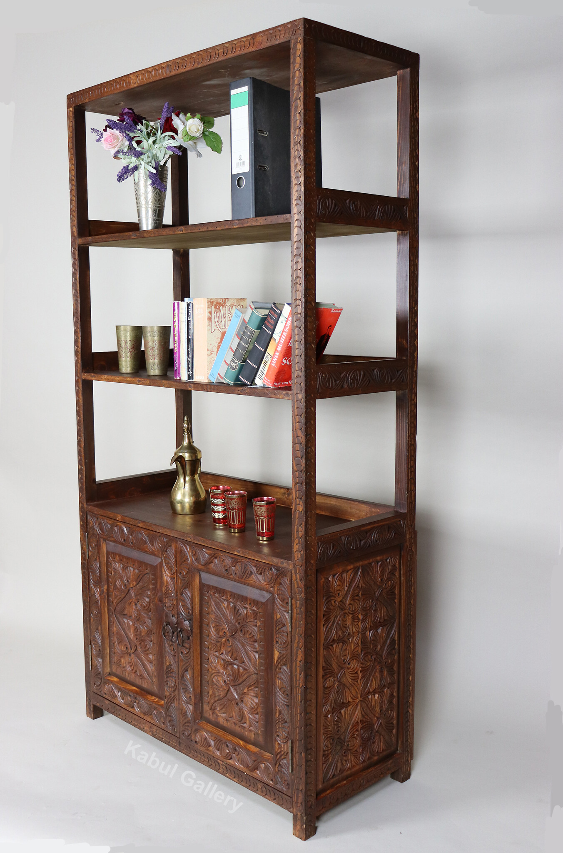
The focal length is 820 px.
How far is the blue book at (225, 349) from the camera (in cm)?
247.9
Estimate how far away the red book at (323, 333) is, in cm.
232.2
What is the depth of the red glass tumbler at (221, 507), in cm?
267.4
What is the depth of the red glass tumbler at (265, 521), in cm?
246.5
